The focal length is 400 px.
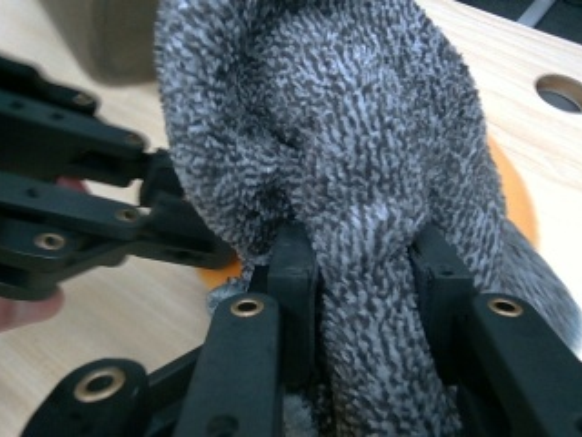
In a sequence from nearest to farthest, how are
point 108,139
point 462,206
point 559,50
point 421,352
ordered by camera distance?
point 421,352
point 462,206
point 108,139
point 559,50

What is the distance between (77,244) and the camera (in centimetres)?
11.4

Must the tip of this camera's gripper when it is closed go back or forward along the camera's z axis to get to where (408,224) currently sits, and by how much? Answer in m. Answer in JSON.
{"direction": "back", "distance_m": 0.034}

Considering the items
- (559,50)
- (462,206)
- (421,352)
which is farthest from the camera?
(559,50)

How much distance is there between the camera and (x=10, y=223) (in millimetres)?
106

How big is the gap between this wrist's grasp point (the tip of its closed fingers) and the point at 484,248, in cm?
3.6

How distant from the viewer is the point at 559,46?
1.145 feet

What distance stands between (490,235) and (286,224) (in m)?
0.050

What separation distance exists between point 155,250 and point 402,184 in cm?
8.9

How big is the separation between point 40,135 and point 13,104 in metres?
0.012

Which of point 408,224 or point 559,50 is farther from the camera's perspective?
point 559,50

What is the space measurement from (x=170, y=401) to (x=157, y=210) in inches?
2.97

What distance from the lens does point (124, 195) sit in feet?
0.809

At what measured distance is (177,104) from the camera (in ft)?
0.258

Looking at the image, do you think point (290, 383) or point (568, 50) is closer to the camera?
point (290, 383)

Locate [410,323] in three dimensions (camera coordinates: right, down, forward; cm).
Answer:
(2.2, 2.0, 7.2)

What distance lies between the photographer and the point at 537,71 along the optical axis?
32.7cm

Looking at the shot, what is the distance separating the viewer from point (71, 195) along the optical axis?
11.6 cm

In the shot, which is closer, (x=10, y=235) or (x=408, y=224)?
(x=408, y=224)

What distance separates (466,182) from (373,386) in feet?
0.171

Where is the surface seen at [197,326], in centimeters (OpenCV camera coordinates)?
(-4.7, 5.5, 20.4)

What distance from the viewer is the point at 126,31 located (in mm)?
271

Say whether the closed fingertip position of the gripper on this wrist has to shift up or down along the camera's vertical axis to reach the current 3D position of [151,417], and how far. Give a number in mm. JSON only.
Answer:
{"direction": "down", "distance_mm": 23}

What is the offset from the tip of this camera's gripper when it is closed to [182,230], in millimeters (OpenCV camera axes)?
(-52, -5, 22)

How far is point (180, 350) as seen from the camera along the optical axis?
0.648ft

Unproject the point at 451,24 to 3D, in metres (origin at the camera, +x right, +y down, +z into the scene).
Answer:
(0.155, -0.186, 0.368)
